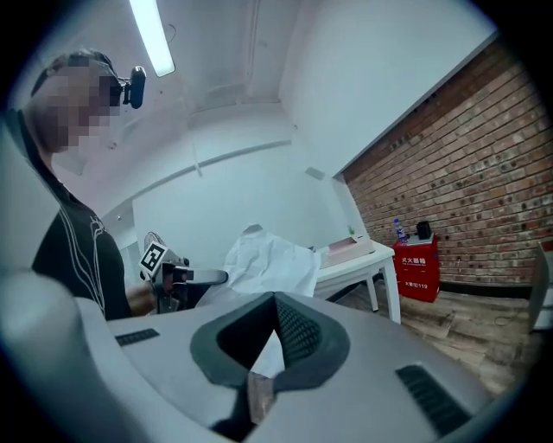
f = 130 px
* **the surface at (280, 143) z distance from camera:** 155 centimeters
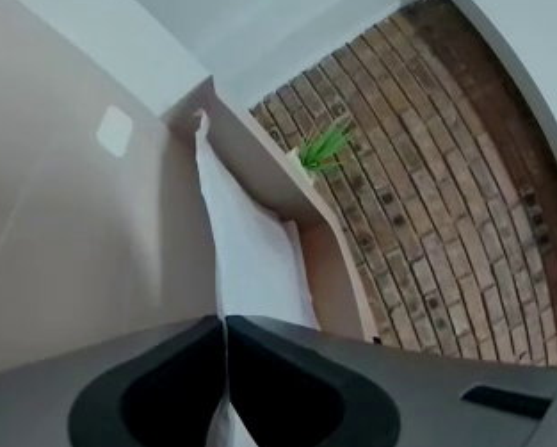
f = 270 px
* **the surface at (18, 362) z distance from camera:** 5 centimeters
